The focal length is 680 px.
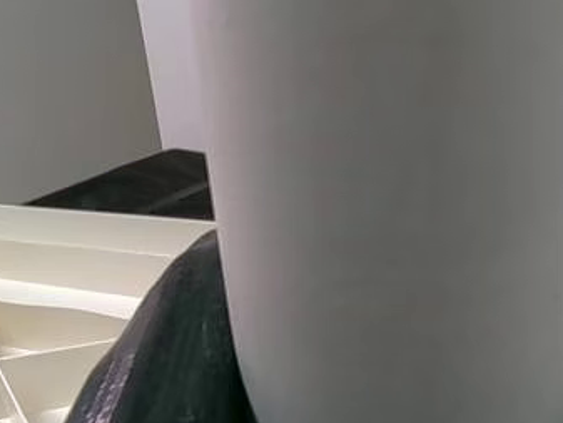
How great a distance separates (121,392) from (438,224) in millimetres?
31

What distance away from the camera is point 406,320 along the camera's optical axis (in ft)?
0.174

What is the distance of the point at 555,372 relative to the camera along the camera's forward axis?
5.7cm

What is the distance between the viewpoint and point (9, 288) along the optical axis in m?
0.459

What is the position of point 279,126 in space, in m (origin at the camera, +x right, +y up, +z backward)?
(0.000, 0.007, -0.053)

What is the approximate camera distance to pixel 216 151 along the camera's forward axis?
0.194 ft

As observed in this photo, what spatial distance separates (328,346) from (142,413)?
0.053ft

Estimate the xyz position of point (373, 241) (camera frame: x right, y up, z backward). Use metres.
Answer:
(0.007, -0.002, -0.052)

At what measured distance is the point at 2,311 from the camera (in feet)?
1.303

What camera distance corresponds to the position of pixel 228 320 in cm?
6.6

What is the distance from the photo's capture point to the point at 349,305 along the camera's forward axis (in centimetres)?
5.4

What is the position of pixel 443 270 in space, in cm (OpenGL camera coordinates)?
(1.3, -0.4, -5.1)

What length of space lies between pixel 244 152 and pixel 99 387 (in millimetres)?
25

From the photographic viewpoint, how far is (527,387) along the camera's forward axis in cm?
5.6

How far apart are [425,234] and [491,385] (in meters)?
0.014

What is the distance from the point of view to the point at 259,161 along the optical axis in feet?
0.179
